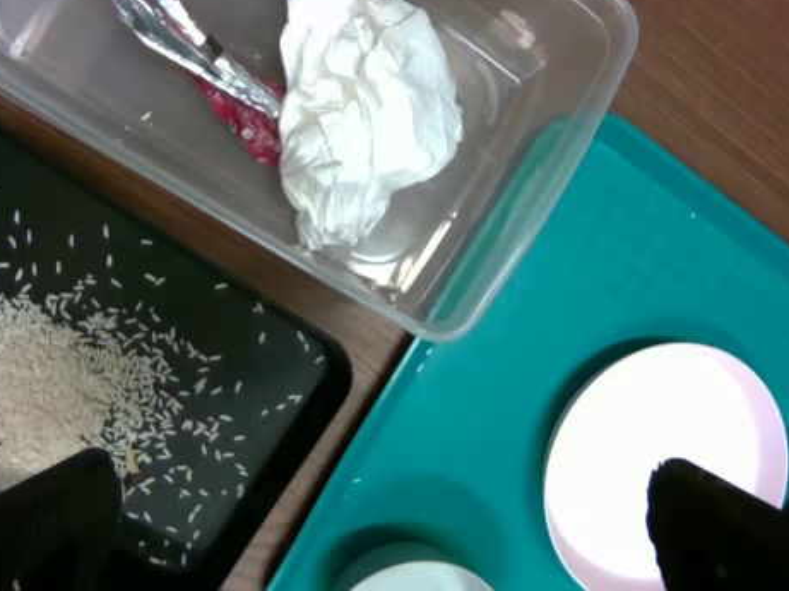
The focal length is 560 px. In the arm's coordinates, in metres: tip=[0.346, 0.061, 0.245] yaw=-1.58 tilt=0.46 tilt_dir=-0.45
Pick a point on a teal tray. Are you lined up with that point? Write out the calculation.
Teal tray: at (652, 266)
Where the gripper would land: (301, 320)
Error right in the image ~ 0.242 m
Error up in the image ~ 0.035 m
Image right, in the arm's axes = (cos(yaw), sin(yaw)) = (cos(-1.58), sin(-1.58)) = (-0.009, -1.000)
Image up, in the arm's axes = (-sin(yaw), cos(yaw)) = (1.000, -0.009)
Move = error right * image right + error up * image up = 0.242 * (-0.009, -1.000) + 0.035 * (1.000, -0.009) = (0.033, -0.242) m
Target = tip + move = (0.346, 0.061) + (0.033, -0.242) = (0.379, -0.181) m
Length of the move = sqrt(0.033**2 + (-0.242)**2) = 0.244 m
Lined up (within 0.02 m)? 0.244 >= 0.02, so no
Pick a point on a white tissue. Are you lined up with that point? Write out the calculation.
White tissue: at (372, 112)
Where the gripper would land: (301, 320)
Error right in the image ~ 0.034 m
Error up in the image ~ 0.115 m
Image right, in the arm's axes = (cos(yaw), sin(yaw)) = (cos(-1.58), sin(-1.58)) = (-0.009, -1.000)
Image up, in the arm's axes = (-sin(yaw), cos(yaw)) = (1.000, -0.009)
Move = error right * image right + error up * image up = 0.034 * (-0.009, -1.000) + 0.115 * (1.000, -0.009) = (0.115, -0.035) m
Target = tip + move = (0.346, 0.061) + (0.115, -0.035) = (0.461, 0.026) m
Length of the move = sqrt(0.115**2 + (-0.035)**2) = 0.120 m
Lined up (within 0.02 m)? 0.120 >= 0.02, so no
